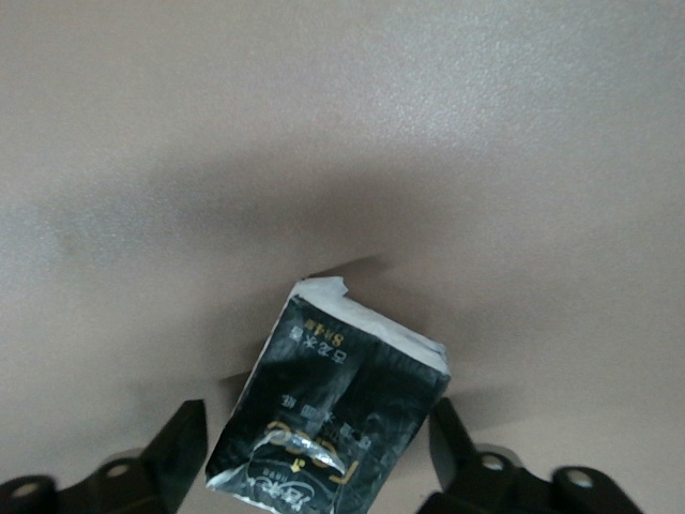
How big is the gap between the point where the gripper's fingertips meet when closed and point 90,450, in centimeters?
9.4

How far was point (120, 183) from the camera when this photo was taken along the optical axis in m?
0.137

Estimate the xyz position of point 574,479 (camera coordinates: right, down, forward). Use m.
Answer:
(0.054, 0.052, 0.097)

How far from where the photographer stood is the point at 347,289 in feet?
0.462

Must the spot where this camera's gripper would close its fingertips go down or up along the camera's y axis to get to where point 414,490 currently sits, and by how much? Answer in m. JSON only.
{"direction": "down", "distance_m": 0.034}

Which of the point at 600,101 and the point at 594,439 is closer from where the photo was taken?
the point at 600,101

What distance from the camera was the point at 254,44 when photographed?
12.4 centimetres

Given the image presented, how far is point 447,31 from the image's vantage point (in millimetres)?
121

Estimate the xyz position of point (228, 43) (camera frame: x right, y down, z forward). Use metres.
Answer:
(-0.035, -0.065, 0.125)

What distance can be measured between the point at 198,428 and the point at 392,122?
0.397 ft

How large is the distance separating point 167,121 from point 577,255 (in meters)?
0.140

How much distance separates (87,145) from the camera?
135 mm

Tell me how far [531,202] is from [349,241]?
0.197 feet

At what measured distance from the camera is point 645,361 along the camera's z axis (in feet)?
0.473

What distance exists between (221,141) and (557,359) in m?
0.137

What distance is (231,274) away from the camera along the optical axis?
0.144 metres

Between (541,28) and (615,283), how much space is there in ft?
0.277

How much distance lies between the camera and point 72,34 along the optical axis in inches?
4.98

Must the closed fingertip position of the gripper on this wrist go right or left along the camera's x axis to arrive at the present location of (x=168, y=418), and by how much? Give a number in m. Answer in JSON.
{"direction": "left", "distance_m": 0.058}

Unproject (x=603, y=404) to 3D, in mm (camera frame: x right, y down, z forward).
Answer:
(94, 53, 149)

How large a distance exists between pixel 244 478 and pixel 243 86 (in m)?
0.125

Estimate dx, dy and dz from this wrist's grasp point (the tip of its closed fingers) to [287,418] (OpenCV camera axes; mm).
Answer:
(-7, -10, -34)

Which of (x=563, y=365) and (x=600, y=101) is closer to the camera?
(x=600, y=101)

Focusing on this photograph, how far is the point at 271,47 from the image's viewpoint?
125 millimetres

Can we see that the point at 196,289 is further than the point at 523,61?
Yes
